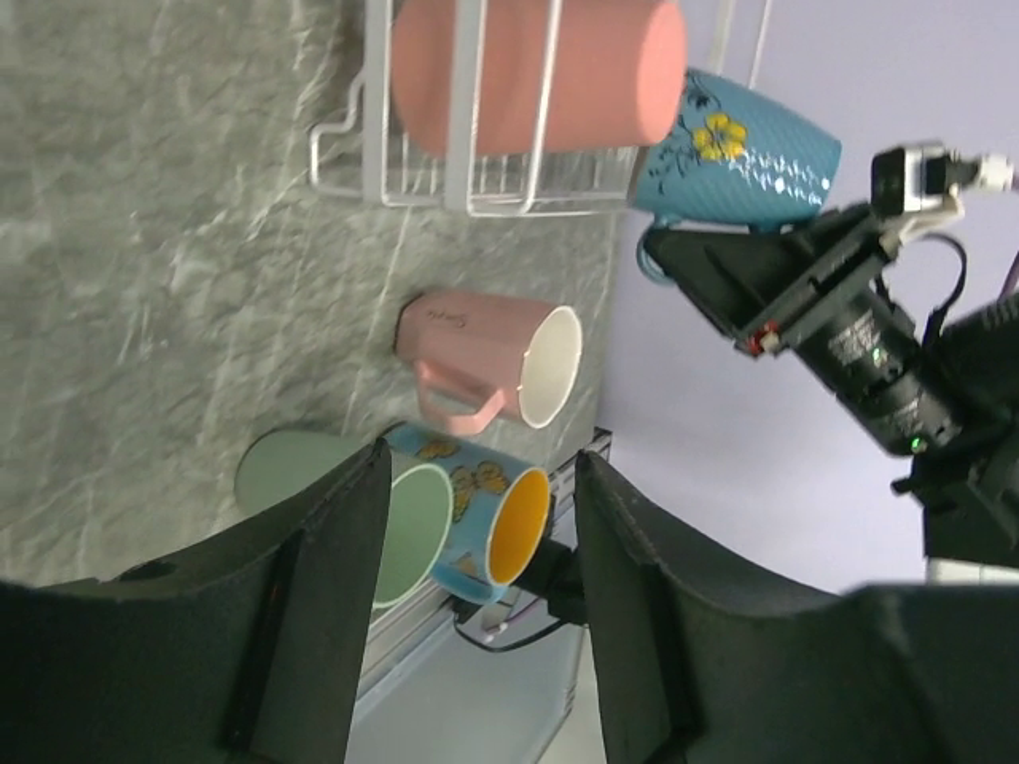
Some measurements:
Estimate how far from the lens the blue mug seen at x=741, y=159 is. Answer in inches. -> 13.0 in
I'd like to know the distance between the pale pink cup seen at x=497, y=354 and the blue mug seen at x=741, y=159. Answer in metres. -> 0.173 m
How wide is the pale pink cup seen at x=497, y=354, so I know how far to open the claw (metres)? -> 0.125 m
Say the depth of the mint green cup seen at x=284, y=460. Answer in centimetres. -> 33.6 cm
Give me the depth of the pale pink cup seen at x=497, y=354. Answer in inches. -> 15.0 in
